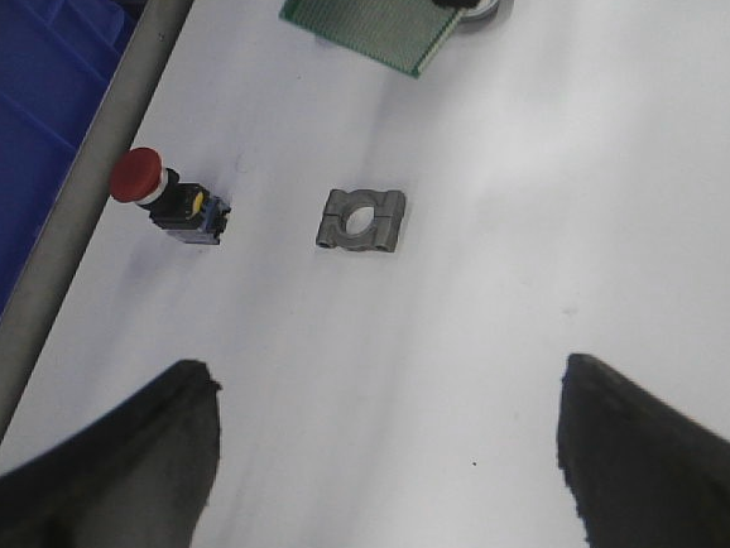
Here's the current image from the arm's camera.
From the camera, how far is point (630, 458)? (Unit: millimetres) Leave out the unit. 87
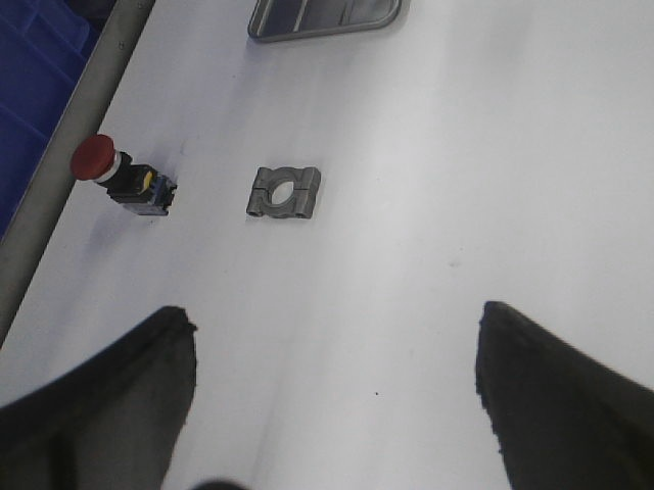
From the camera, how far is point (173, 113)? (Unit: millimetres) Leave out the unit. 472
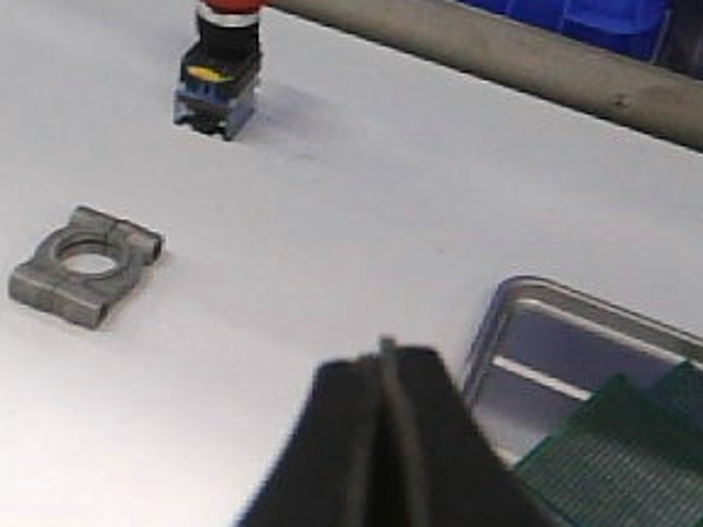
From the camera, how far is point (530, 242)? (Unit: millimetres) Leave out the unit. 533
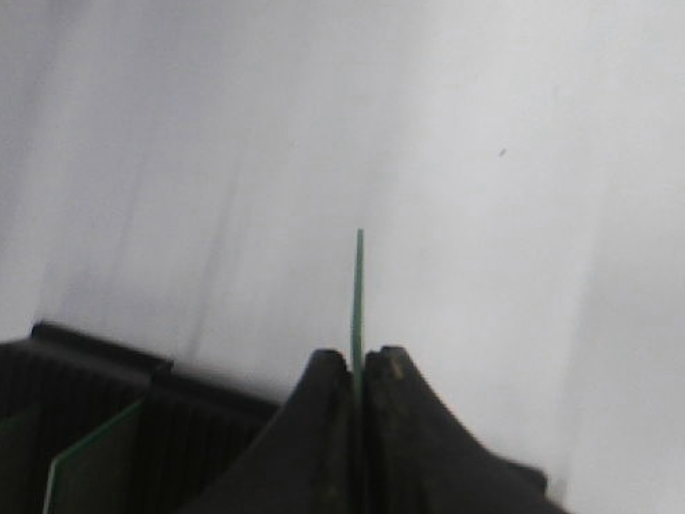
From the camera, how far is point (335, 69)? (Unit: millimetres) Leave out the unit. 317
